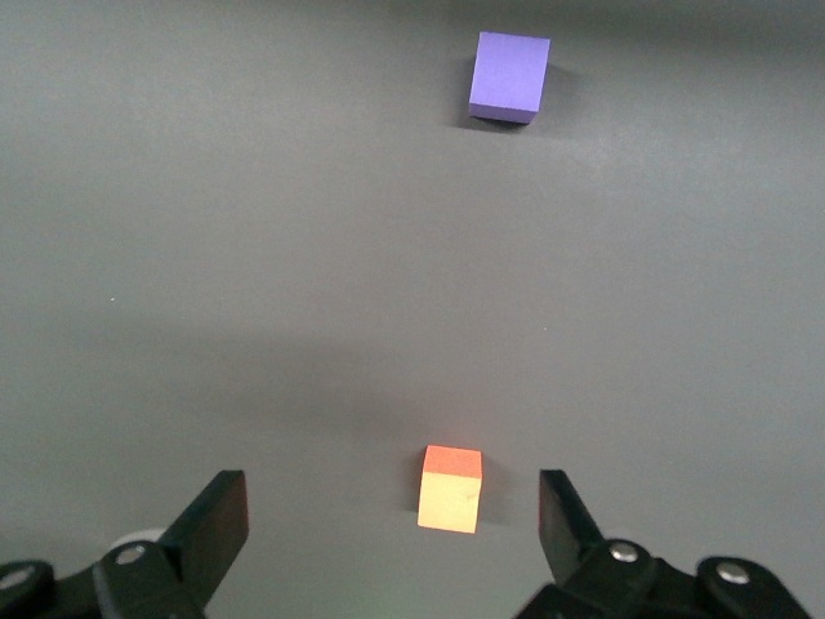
**For the orange block @ (451, 488) and the purple block @ (511, 75), which is farther from the camera? Format: JSON**
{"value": "orange block"}

**The purple block @ (511, 75): how wide? (Unit: centimetres) Format: JSON**
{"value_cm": 6.0}

**Check whether the width of the orange block @ (451, 488) is under 3cm. Format: JSON**
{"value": false}

**How long is the orange block @ (451, 488) physically? (Unit: centimetres) Format: JSON**
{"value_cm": 8.6}

